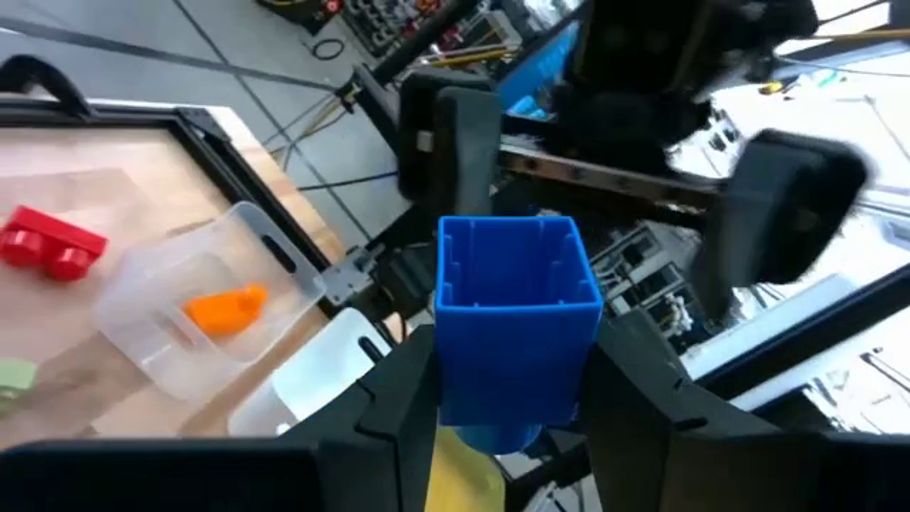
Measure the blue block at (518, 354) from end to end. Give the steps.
Physical size ≈ 5.0 cm
Opposite edges: (518, 218), (518, 434)
Size in pixels = 434 − 218 = 216 px
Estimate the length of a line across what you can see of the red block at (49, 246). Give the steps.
Physical size ≈ 3.8 cm
Opposite edges: (42, 265), (59, 221)
Size in pixels = √((59 − 42)² + (265 − 221)²) = 47 px
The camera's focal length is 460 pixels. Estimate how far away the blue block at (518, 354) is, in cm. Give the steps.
Distance from the camera = focal length × physical size / size in pixels = 460 × 5.0 / 216 = 10.6 cm
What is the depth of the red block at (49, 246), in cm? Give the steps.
Distance from the camera = focal length × physical size / size in pixels = 460 × 3.8 / 47 = 37.2 cm
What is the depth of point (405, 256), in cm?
61.7
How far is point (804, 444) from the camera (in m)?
0.038
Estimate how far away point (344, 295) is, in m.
0.671
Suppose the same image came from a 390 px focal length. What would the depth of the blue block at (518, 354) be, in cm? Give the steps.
Distance from the camera = focal length × physical size / size in pixels = 390 × 5.0 / 216 = 9.0 cm
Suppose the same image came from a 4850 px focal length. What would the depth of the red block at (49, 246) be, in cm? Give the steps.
Distance from the camera = focal length × physical size / size in pixels = 4850 × 3.8 / 47 = 392.1 cm
